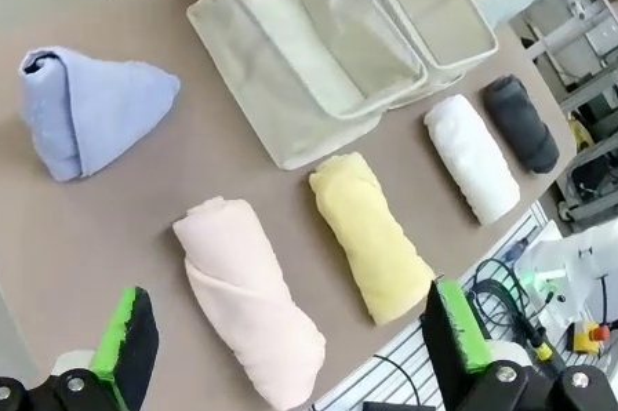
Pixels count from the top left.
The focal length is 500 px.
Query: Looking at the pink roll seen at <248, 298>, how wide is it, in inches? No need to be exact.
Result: 4 inches.
